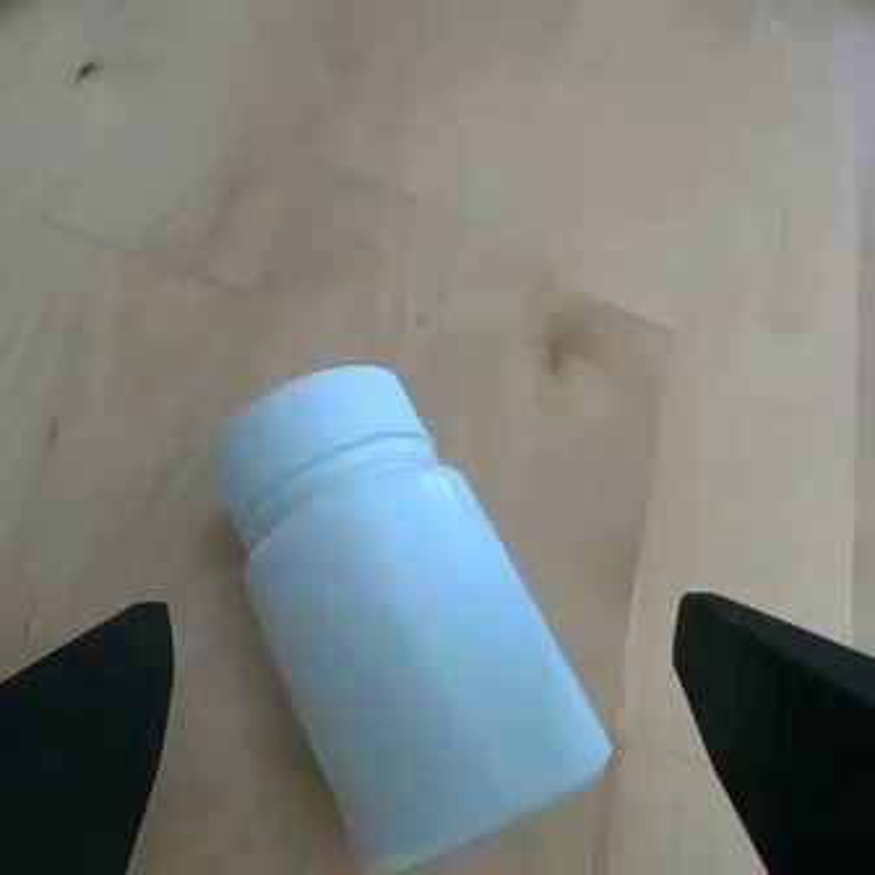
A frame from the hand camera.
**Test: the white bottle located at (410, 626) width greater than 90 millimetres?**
No

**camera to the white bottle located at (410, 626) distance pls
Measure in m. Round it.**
Approx. 0.11 metres

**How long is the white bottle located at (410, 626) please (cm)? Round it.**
Approx. 7 centimetres

